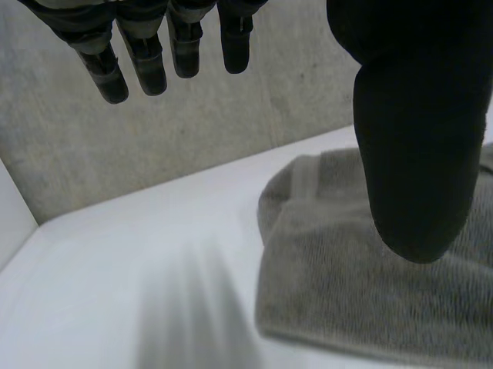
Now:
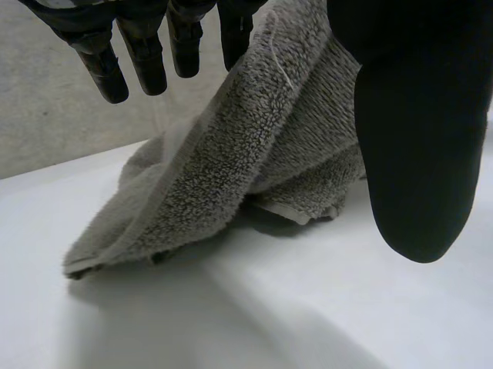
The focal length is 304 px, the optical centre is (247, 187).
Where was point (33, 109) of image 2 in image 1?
[174, 129]
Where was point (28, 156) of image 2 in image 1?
[169, 168]
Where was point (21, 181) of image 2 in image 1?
[164, 190]
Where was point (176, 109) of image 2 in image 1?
[291, 122]
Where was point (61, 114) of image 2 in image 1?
[194, 131]
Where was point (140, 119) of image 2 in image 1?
[258, 133]
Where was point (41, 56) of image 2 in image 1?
[182, 84]
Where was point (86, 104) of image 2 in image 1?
[214, 122]
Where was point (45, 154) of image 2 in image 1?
[181, 166]
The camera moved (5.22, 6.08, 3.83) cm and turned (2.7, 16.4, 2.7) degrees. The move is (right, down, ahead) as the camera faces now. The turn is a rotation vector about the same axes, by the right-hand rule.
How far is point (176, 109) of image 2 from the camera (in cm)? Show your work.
Same point in image 1: (291, 122)
Lens distortion: small
Without the rotation = (291, 122) rotated by (-2.7, -16.4, -2.7) degrees = (201, 137)
Disparity in y = 137 − 109 = 28 px
Pixels from centre = 137 − 187 = -50 px
Depth = (focal length × move down − pixels from centre × move ahead) / disparity = (304 × 6.08 − (-50) × 3.83) / 28 = (1848.32 − (-191.5)) / 28 = 2039.82 / 28 = 72.9 cm
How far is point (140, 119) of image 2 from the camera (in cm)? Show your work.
Same point in image 1: (258, 133)
Lens distortion: small
Without the rotation = (258, 133) rotated by (-2.7, -16.4, -2.7) degrees = (167, 148)
Disparity in y = 148 − 119 = 29 px
Pixels from centre = 148 − 187 = -39 px
Depth = (focal length × move down − pixels from centre × move ahead) / disparity = (304 × 6.08 − (-39) × 3.83) / 29 = (1848.32 − (-149.37)) / 29 = 1997.69 / 29 = 68.9 cm
